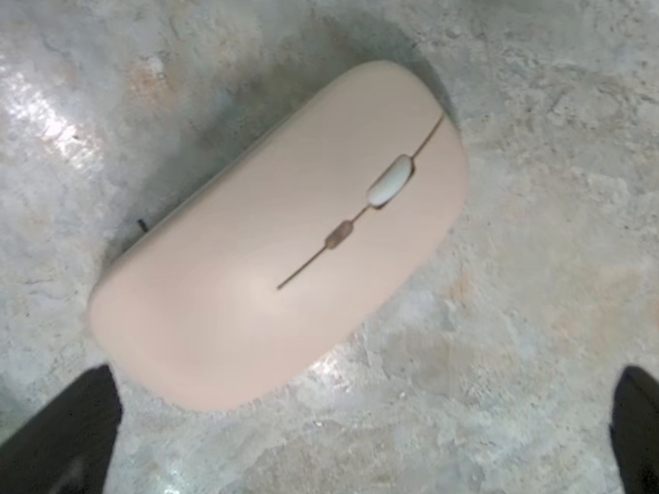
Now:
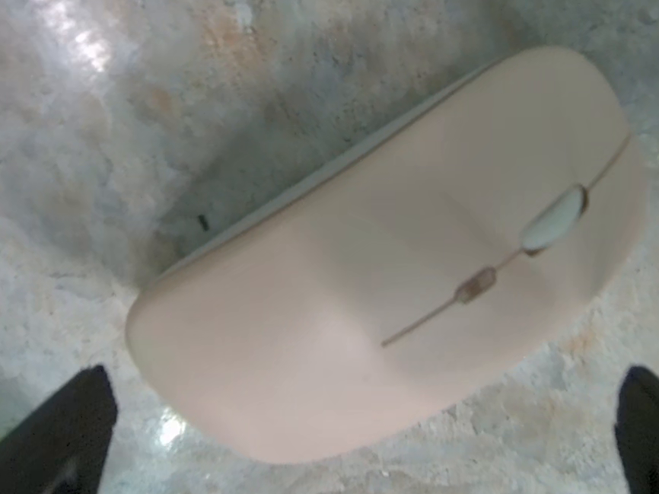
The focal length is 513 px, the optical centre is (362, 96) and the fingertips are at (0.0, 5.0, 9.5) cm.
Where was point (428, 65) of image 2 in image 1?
[298, 86]
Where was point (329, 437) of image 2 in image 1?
[251, 380]
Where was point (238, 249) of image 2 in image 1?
[165, 233]
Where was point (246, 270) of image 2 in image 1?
[172, 248]
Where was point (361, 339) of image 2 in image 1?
[262, 289]
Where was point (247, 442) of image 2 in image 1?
[191, 392]
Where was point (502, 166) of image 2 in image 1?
[348, 147]
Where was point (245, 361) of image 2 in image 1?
[179, 321]
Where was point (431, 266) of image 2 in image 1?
[306, 225]
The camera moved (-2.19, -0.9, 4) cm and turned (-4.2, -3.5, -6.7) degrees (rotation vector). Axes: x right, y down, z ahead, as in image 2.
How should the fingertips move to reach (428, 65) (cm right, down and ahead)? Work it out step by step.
Same point in image 1: (298, 86)
Lens distortion: small
Corrected for the turn = (298, 86) rotated by (4.2, 3.5, 6.7) degrees = (333, 43)
Parallax in x = 333 - 428 = -95 px
Pixels from centre = 333 - 362 = -29 px
Depth = (focal length * move right - pixels from centre * move ahead) / parallax = (513 * (-2.19) - (-29) * 4) / (-95) = (-1123.47 - (-116)) / (-95) = -1007.47 / (-95) = 10.6 cm
Right of the camera = (x - centre x) * depth / focal length = (428 - 362) * 10.6 / 513 = 1.4 cm
Down from the camera = (y - centre y) * depth / focal length = (65 - 96) * 10.6 / 513 = -0.6 cm
Offset = (right, down, depth) - fingertips = (1.4, -0.6, 10.6) - (0.0, 5.0, 9.5) = (1.4, -5.6, 1.1) cm
Is that point where the fingertips would close? no
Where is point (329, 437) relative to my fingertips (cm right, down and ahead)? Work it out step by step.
Same point in image 1: (251, 380)
Lens distortion: small
Corrected for the turn = (251, 380) rotated by (4.2, 3.5, 6.7) degrees = (258, 317)
Parallax in y = 317 - 437 = -120 px
Pixels from centre = 317 - 96 = 221 px
Depth = (focal length * move down - pixels from centre * move ahead) / parallax = (513 * (-0.9) - 221 * 4) / (-120) = (-461.7 - 884) / (-120) = -1345.7 / (-120) = 11.2 cm
Right of the camera ≈ -0.7 cm
Down from the camera ≈ 7.0 cm
Offset = (right, down, depth) - fingertips = (-0.7, 7.0, 11.2) - (0.0, 5.0, 9.5) = (-0.7, 2.0, 1.7) cm
Is that point where the fingertips would close? no
